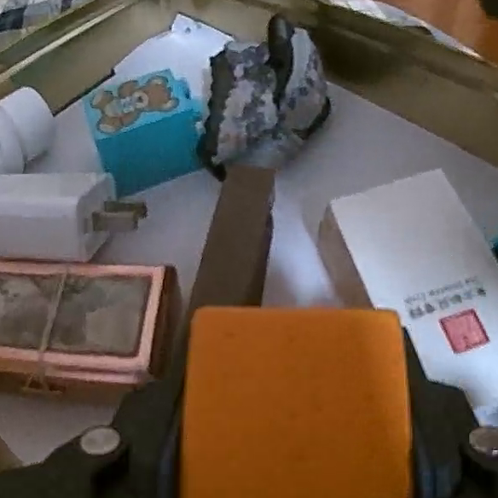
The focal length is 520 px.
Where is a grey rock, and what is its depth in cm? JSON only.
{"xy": [263, 94], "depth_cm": 18.8}
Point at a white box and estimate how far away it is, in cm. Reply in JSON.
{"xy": [429, 277], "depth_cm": 14.2}
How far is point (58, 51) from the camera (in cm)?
22.1
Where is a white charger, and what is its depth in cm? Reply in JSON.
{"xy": [37, 213], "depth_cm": 15.1}
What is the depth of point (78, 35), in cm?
22.6
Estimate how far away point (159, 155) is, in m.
0.193
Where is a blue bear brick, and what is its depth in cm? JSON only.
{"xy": [139, 128], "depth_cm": 18.1}
